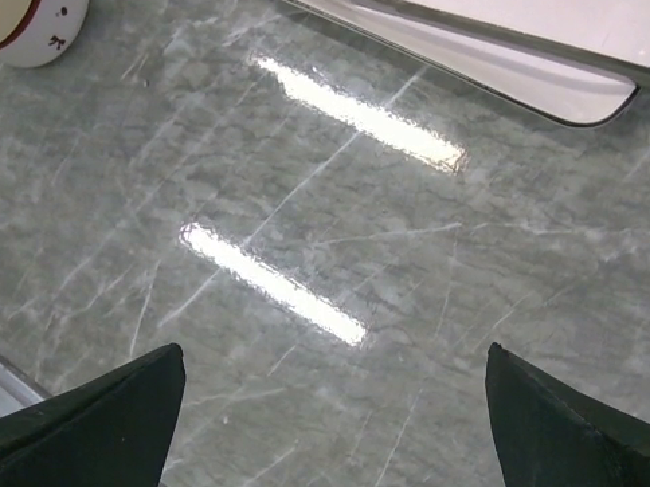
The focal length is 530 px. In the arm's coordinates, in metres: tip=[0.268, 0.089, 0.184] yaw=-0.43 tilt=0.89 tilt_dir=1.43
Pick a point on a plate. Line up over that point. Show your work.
Plate: at (515, 48)
Going straight down, the gripper lands at: (444, 314)
Gap right in the picture ≈ 0.042 m
Gap up in the picture ≈ 0.135 m
Picture right, in the arm's axes = (cos(yaw), sin(yaw)) = (cos(-0.43), sin(-0.43)) = (0.909, -0.417)
Picture up, in the arm's axes = (-sin(yaw), cos(yaw)) = (0.417, 0.909)
Move = gap right × picture right + gap up × picture up = 0.042 × (0.909, -0.417) + 0.135 × (0.417, 0.909) = (0.094, 0.105) m
Goal = tip + move = (0.268, 0.089) + (0.094, 0.105) = (0.362, 0.194) m
Length of the move = √(0.094² + 0.105²) = 0.141 m
Lined up before the move (within 0.02 m)? 0.141 ≥ 0.02, so no
